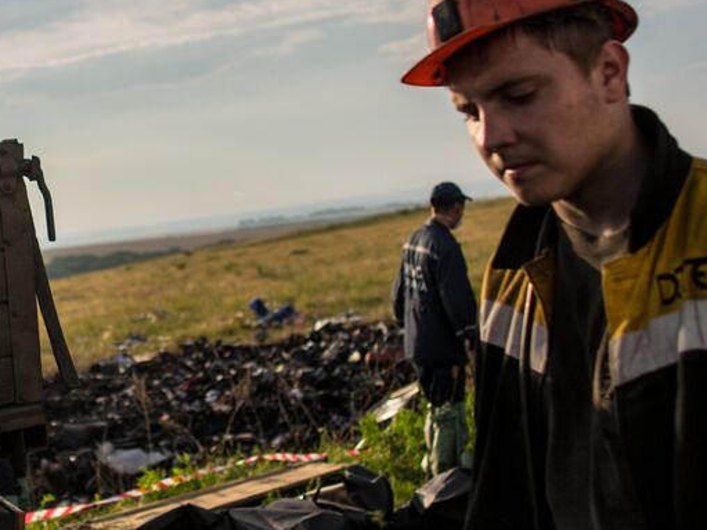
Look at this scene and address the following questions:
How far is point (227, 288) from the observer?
4011 cm

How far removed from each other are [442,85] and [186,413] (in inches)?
469

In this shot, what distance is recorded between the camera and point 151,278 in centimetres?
5268

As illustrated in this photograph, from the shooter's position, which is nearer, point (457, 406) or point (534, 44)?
point (534, 44)

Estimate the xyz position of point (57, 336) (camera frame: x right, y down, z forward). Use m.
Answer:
(-1.05, 0.26, 4.89)

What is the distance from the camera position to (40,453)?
12102 millimetres

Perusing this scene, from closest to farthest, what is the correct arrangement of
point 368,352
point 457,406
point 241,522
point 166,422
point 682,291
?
point 682,291
point 241,522
point 457,406
point 166,422
point 368,352

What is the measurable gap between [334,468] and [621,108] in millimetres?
7456

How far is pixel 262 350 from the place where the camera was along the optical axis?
18865 millimetres

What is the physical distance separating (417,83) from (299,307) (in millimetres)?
27810

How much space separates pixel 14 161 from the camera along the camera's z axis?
4.75 meters

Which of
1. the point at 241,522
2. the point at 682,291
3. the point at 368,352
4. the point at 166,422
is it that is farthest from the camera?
the point at 368,352

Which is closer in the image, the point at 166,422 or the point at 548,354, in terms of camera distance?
the point at 548,354

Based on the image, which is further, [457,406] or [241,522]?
[457,406]

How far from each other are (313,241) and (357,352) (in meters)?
54.1

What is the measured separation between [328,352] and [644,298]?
610 inches

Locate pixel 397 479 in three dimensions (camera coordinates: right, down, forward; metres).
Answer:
(0.29, 1.48, 9.83)

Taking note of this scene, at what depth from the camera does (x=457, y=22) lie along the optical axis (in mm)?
2138

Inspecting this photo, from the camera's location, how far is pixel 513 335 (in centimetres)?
254

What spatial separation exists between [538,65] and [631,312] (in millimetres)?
392

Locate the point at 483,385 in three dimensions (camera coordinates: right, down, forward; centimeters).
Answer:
(23, 21, 257)

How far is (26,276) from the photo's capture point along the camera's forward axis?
4771 millimetres

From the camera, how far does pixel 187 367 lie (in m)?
17.9
